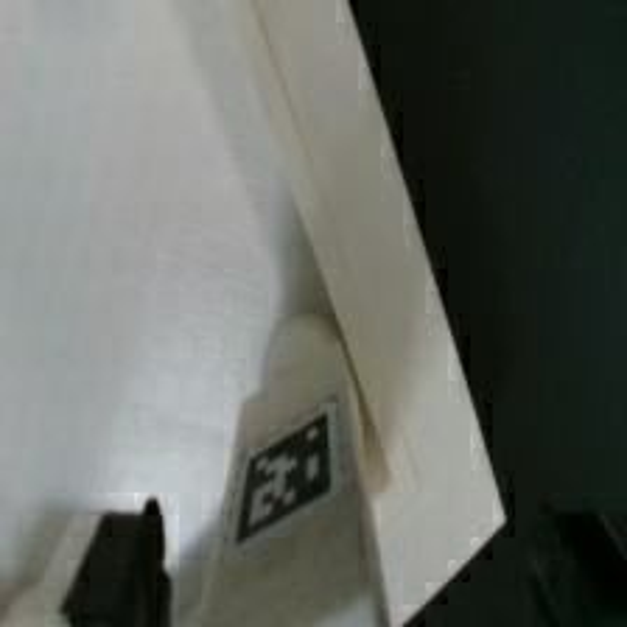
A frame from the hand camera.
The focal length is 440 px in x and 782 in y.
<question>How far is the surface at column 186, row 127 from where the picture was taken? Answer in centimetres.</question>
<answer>14.2 cm.</answer>
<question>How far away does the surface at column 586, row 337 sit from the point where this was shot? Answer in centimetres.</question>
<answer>16.1 cm.</answer>
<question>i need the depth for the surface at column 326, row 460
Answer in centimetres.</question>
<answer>9.6 cm.</answer>
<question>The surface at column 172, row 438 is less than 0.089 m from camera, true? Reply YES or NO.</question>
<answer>NO.</answer>
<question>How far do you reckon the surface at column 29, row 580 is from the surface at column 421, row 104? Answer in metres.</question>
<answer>0.173 m.</answer>
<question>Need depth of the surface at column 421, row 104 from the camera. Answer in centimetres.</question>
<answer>14.5 cm.</answer>
